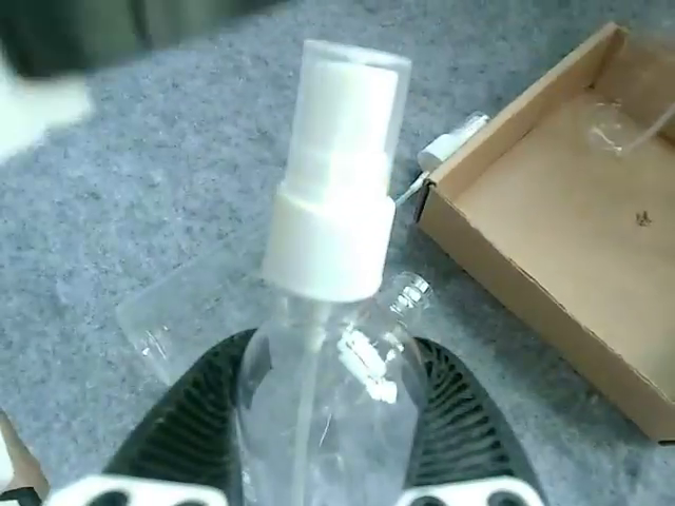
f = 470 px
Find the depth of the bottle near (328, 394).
10.1 cm
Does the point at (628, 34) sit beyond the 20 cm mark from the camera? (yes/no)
yes
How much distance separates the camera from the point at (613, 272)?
23.6 cm
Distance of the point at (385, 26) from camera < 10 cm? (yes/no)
no
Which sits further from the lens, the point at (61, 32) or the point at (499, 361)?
the point at (61, 32)
